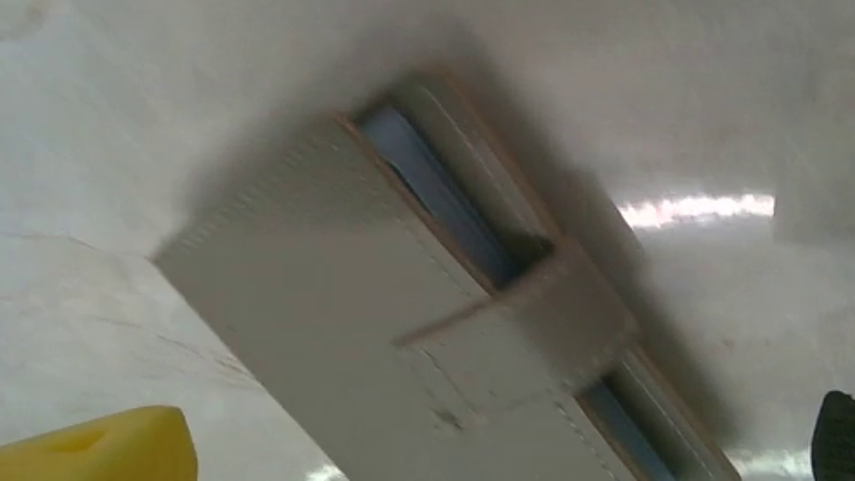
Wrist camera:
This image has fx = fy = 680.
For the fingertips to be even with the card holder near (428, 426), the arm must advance 3 centimetres.
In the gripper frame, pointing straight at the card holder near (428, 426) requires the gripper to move down.
